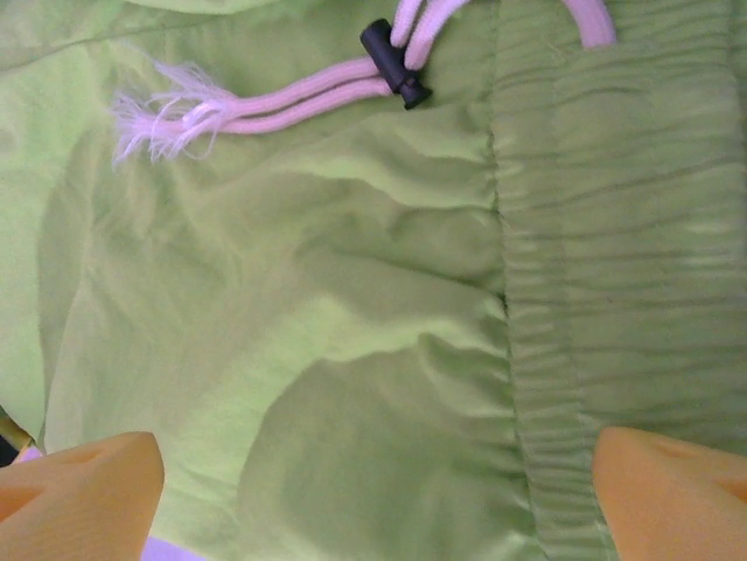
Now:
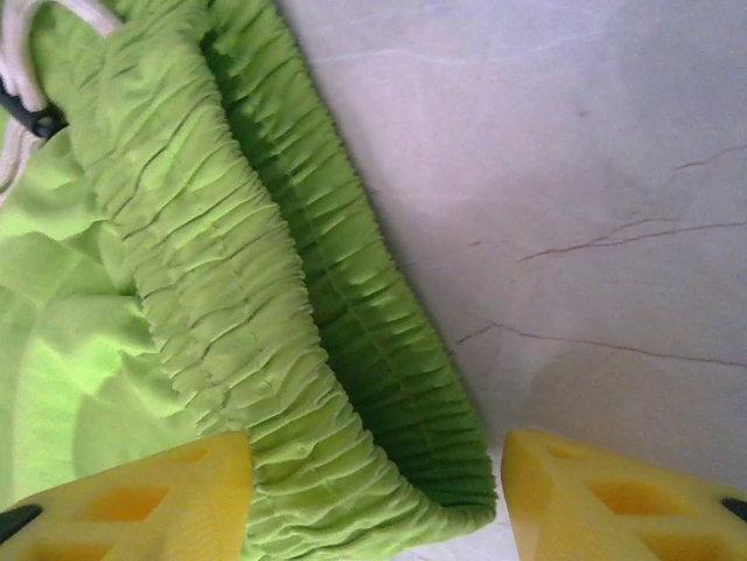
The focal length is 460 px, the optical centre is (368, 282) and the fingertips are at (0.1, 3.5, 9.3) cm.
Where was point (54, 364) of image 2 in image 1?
[320, 320]
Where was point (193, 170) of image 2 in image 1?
[677, 213]
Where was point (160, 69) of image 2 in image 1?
[686, 110]
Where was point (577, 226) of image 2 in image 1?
out of view
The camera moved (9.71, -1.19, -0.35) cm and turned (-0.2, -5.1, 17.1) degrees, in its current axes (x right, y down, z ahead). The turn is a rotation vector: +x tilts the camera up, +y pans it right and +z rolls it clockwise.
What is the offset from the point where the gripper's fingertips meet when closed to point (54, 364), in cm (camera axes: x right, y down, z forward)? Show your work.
Same point in image 1: (320, 320)
Lens distortion: small
Without the rotation = (320, 320) rotated by (0.2, 5.1, -17.1) degrees = (373, 325)
Shift in x = 373 − 54 = 319 px
Pixels from centre = 373 − 368 = 5 px
Depth = (focal length × move right − pixels from centre × move ahead) ÷ shift = (460 × 9.71 − 5 × (-0.35)) ÷ 319 = (4466.6 − (-1.75)) ÷ 319 = 4468.35 ÷ 319 = 14.0 cm
Right of the camera = (x − centre x) × depth ÷ focal length = (54 − 368) × 14.0 ÷ 460 = -9.6 cm
Down from the camera = (y − centre y) × depth ÷ focal length = (364 − 282) × 14.0 ÷ 460 = 2.5 cm
From the fingertips = (right, down, depth) − fingertips = (-9.6, 2.5, 14.0) − (0.1, 3.5, 9.3) = (-9.7, -1.0, 4.7) cm
Between the fingers? no
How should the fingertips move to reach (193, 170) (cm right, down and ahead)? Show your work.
Same point in image 1: (677, 213)
Lens distortion: small
Without the rotation = (677, 213) rotated by (0.2, 5.1, -17.1) degrees = (703, 107)
Shift in x = 703 − 193 = 510 px
Pixels from centre = 703 − 368 = 335 px
Depth = (focal length × move right − pixels from centre × move ahead) ÷ shift = (460 × 9.71 − 335 × (-0.35)) ÷ 510 = (4466.6 − (-117.25)) ÷ 510 = 4583.85 ÷ 510 = 9.0 cm
Right of the camera = (x − centre x) × depth ÷ focal length = (193 − 368) × 9.0 ÷ 460 = -3.4 cm
Down from the camera = (y − centre y) × depth ÷ focal length = (170 − 282) × 9.0 ÷ 460 = -2.2 cm
From the fingertips = (right, down, depth) − fingertips = (-3.4, -2.2, 9.0) − (0.1, 3.5, 9.3) = (-3.5, -5.7, -0.3) cm
Between the fingers? no
